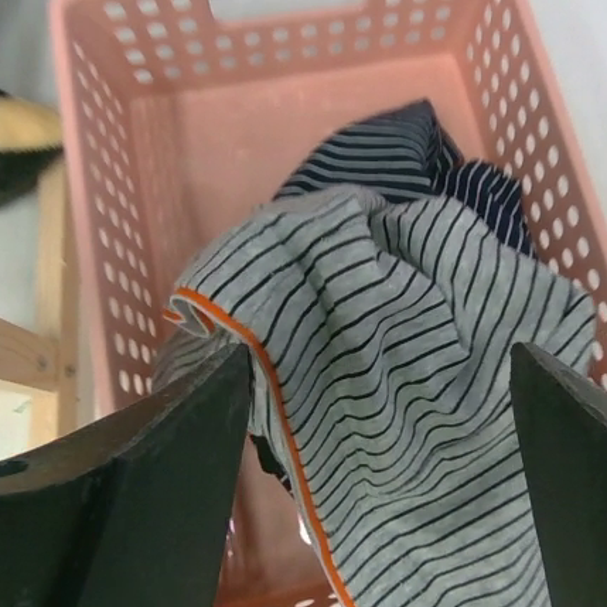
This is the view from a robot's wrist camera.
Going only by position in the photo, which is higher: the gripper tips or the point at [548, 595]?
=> The gripper tips.
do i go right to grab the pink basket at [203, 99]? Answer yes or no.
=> no
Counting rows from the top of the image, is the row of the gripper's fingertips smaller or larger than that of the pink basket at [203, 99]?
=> Larger.
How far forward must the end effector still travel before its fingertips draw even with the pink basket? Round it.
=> Approx. 21 centimeters.
